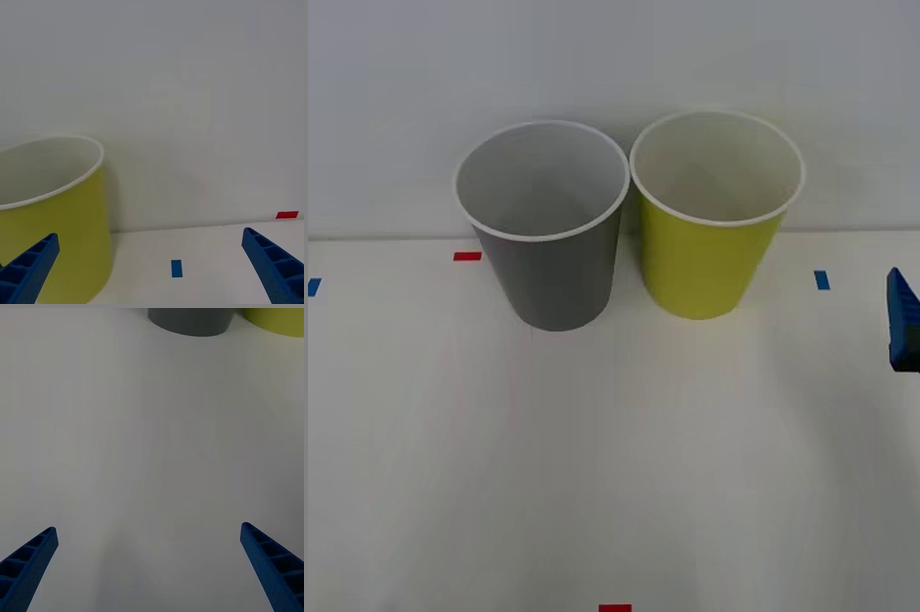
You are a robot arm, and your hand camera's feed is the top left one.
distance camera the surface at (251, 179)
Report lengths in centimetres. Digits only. 48.3
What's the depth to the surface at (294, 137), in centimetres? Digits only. 44.6
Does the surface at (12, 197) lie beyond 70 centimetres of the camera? No
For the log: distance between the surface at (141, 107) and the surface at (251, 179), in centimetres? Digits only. 25.3
